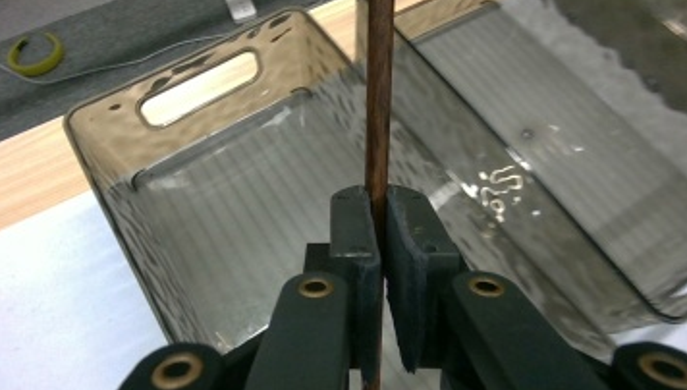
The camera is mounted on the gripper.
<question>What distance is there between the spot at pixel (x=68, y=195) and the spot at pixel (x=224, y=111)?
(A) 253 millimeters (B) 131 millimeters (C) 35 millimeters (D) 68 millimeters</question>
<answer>B</answer>
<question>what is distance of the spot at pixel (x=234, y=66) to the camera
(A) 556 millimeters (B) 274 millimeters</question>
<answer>B</answer>
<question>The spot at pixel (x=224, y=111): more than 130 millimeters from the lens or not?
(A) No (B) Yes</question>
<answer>B</answer>
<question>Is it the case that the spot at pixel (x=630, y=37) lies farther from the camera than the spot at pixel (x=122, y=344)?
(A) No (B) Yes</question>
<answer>B</answer>
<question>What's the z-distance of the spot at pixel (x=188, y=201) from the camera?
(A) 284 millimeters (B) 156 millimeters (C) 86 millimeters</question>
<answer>A</answer>
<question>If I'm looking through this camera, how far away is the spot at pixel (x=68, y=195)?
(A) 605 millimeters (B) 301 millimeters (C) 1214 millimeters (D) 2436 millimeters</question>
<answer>B</answer>
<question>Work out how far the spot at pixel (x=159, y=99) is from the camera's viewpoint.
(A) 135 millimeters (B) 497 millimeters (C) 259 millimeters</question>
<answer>C</answer>
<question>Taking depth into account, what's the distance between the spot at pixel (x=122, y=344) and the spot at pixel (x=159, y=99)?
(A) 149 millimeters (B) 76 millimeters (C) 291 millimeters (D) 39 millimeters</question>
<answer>A</answer>
